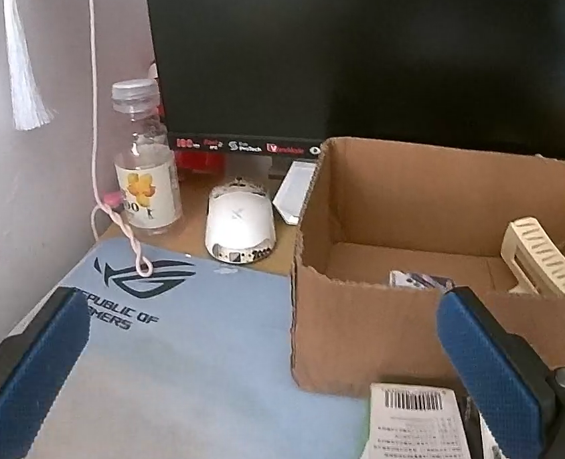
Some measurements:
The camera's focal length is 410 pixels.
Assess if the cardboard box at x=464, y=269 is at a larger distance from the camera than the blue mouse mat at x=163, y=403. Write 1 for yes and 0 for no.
1
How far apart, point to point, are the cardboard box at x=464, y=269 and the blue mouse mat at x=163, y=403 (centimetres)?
25.4 centimetres
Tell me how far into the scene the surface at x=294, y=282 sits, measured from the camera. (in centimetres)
19.9 centimetres
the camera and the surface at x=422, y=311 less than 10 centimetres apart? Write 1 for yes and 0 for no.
0
